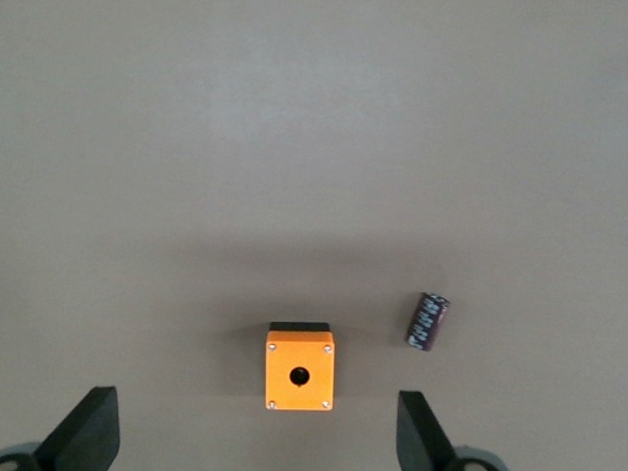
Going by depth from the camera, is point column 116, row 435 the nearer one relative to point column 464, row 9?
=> Yes.
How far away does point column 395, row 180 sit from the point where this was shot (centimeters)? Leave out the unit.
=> 54.0
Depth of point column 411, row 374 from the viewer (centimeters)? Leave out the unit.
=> 57.9
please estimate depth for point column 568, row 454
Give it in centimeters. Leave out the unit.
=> 60.3
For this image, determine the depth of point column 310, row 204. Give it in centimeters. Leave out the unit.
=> 54.1
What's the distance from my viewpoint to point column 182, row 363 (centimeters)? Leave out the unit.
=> 56.8
